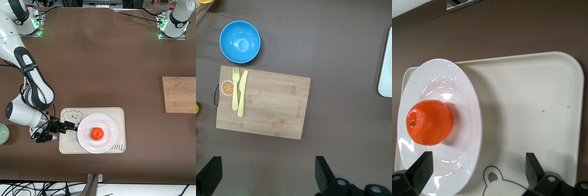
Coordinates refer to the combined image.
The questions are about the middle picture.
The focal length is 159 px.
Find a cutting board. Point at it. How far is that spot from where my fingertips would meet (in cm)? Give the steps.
Where the fingertips would meet: pixel (269, 159), depth ≈ 16.4 cm
Cutting board: pixel (265, 102), depth ≈ 58.2 cm
Forward = object depth - fingertip depth = 58.2 - 16.4 = 41.8 cm
Right of the fingertips ≈ -3.7 cm
Down from the fingertips ≈ -5.2 cm
Straight-line distance = sqrt(forward^2 + right^2 + down^2) = sqrt(41.8^2 + (-3.7)^2 + (-5.2)^2) = 42.3 cm
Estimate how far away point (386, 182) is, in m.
0.643
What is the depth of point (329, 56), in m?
0.571
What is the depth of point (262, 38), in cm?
56.3
